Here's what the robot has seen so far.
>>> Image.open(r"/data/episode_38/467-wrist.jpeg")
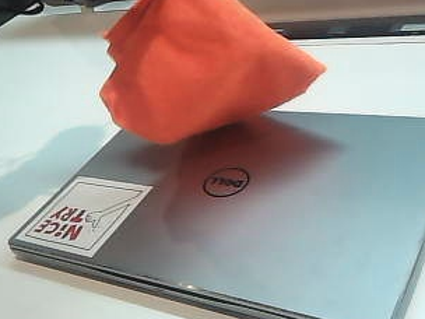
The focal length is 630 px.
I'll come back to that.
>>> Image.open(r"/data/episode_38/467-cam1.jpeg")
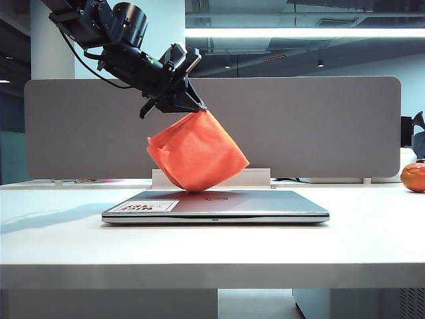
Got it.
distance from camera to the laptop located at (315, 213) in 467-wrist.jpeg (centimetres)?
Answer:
47.5 centimetres
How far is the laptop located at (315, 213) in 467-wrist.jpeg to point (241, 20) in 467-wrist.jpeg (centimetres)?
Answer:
16.7 centimetres
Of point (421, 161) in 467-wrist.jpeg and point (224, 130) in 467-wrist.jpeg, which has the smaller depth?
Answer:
point (421, 161) in 467-wrist.jpeg
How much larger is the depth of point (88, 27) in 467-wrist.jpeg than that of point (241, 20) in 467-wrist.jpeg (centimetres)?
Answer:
52.4 centimetres
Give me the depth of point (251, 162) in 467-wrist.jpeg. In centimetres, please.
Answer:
55.0 centimetres
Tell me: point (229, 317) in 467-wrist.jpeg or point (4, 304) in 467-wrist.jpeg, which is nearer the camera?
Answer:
point (229, 317) in 467-wrist.jpeg
